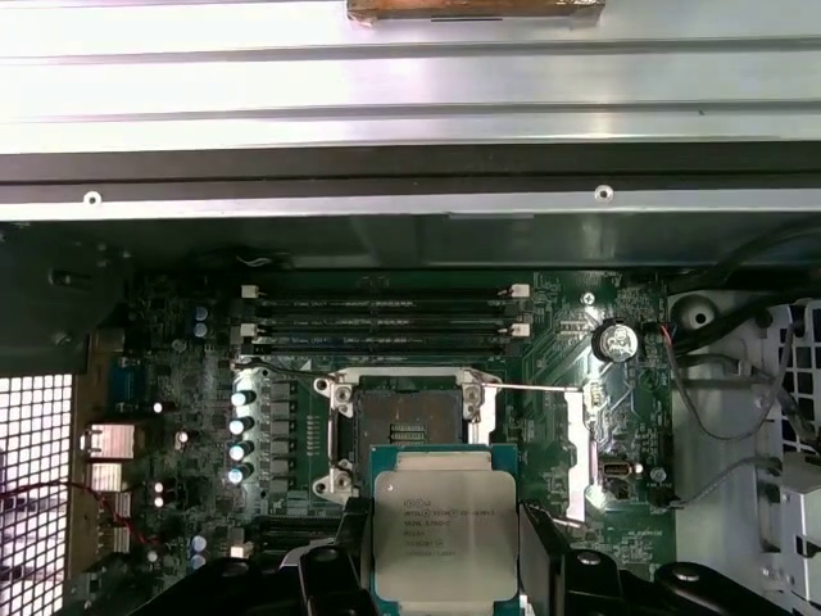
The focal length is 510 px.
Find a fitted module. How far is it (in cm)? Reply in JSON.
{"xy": [275, 397], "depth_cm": 27.7}
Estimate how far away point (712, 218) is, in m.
0.142
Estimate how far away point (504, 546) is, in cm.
14.9
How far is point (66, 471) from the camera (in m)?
0.243
